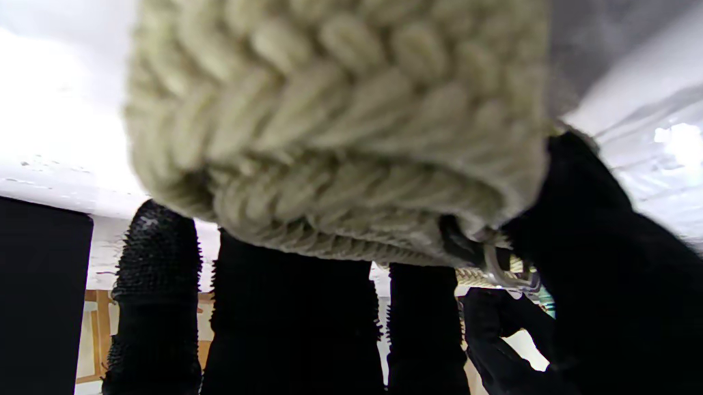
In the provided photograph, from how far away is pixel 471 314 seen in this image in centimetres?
28.8

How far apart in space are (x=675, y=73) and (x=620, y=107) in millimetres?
13

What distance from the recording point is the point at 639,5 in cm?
6.7

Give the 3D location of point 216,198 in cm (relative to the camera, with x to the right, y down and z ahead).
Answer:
(-2.3, 0.0, 6.1)

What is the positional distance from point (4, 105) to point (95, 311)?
1.885ft

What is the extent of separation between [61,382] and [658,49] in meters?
0.20

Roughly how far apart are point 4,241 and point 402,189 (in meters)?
0.15

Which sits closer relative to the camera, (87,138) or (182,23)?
(182,23)

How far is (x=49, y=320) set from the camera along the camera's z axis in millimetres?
129

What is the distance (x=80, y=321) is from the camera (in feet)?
0.46

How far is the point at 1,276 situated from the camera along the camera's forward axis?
0.12 metres

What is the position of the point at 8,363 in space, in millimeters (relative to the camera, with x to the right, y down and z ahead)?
(-118, 57, 116)

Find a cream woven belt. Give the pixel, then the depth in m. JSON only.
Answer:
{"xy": [339, 104], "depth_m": 0.052}

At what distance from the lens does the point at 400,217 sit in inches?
2.70

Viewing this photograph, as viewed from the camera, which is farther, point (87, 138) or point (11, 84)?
point (87, 138)

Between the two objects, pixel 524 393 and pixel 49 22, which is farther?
pixel 524 393

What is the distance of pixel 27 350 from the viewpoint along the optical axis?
12.1 cm

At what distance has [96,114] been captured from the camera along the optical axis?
0.08 m
